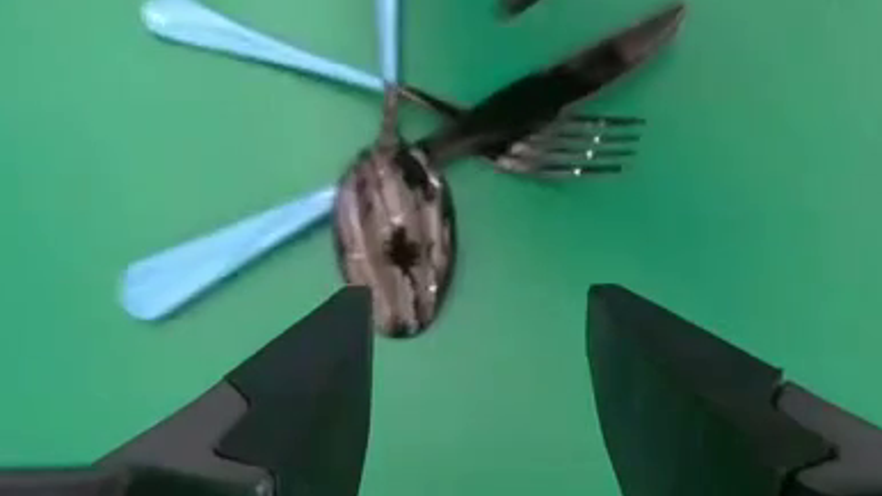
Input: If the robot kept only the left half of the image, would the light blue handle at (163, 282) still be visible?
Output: yes
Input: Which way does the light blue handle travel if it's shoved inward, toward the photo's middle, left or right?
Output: right
